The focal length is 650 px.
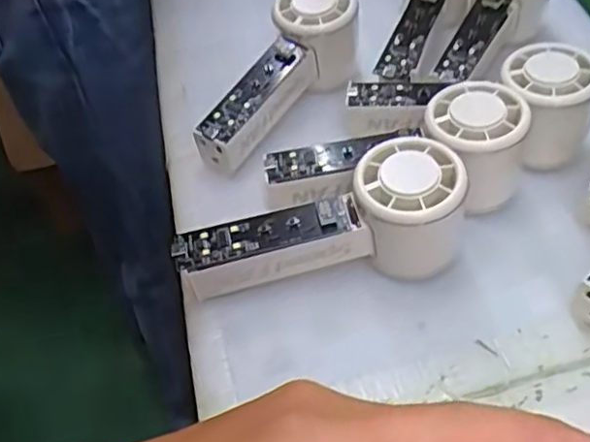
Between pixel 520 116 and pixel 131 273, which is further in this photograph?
pixel 131 273

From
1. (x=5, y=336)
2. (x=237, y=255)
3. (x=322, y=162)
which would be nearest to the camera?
(x=237, y=255)

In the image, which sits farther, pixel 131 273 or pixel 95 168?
pixel 131 273

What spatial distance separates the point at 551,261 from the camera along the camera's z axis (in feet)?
1.218

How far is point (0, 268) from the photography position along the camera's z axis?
1.260m

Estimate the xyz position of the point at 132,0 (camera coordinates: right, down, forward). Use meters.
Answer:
(-0.154, -0.210, 0.621)

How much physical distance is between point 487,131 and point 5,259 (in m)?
1.126

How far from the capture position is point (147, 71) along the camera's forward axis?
63.6 cm

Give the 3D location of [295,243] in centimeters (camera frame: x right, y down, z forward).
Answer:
(0.0, 1.2, 33.7)

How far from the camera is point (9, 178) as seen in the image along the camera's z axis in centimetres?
118.3

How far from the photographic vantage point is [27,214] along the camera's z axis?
1227 millimetres

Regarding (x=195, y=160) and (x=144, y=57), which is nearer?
(x=195, y=160)

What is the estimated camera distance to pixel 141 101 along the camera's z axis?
64.2 cm

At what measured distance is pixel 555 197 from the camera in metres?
0.394

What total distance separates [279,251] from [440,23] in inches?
10.48

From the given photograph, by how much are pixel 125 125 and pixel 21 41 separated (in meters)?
0.119

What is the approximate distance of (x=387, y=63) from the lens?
0.437 metres

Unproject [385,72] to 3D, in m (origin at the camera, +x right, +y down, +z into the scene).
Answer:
(0.061, -0.100, 0.436)

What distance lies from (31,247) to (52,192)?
5.10 inches

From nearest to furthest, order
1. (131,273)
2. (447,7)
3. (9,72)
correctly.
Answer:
1. (447,7)
2. (9,72)
3. (131,273)

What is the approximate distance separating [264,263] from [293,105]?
152 mm

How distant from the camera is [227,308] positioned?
36.0 centimetres

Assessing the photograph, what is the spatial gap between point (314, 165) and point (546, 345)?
158 millimetres
